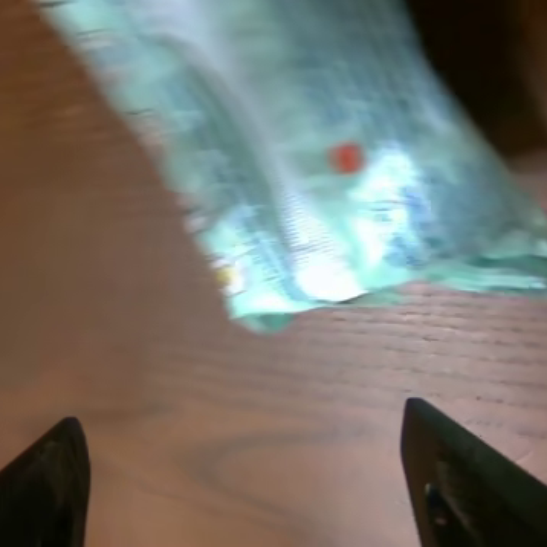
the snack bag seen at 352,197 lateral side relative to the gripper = right
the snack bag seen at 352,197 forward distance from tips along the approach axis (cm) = 2.5
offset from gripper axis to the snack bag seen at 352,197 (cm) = right 2.4 / up 4.3
